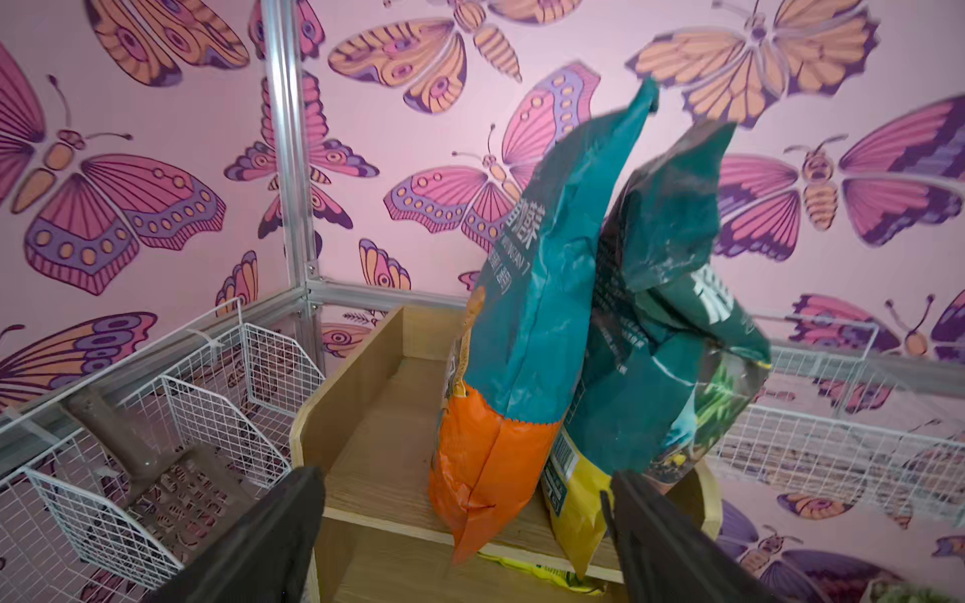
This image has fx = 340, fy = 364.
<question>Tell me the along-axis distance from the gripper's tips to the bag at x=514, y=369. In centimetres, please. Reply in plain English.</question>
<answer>Projected onto the approach axis, the distance from the fingertips to the bag at x=514, y=369 comes to 10.3 cm.</answer>
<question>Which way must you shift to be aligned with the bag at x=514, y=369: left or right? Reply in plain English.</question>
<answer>To center on the bag at x=514, y=369, the arm must translate right.</answer>
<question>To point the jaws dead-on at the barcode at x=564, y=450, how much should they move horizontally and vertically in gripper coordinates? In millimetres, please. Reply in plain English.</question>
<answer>To line the gripper up with the barcode at x=564, y=450 in its own frame, it should move 75 mm right and 130 mm down.</answer>
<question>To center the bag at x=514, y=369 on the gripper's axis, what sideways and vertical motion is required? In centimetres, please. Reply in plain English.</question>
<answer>To center the bag at x=514, y=369 on the tool axis, the gripper moves 2.9 cm right and 4.3 cm down.</answer>
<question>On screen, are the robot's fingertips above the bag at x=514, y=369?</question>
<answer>No.</answer>
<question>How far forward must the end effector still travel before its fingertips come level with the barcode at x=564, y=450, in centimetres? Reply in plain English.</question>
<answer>The axial distance from the jaws to the barcode at x=564, y=450 is 11.9 cm.</answer>
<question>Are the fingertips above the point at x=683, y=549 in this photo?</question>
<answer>Yes.</answer>
